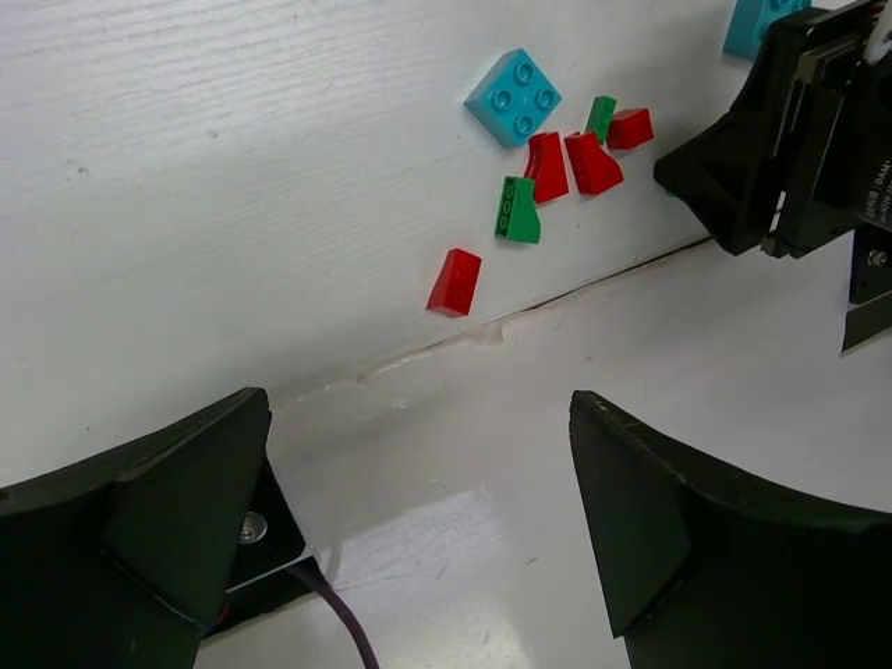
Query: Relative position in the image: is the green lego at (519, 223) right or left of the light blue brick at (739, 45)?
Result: Left.
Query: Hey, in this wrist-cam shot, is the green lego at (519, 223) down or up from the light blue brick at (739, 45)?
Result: Down.
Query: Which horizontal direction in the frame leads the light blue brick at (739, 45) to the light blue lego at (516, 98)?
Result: Left.
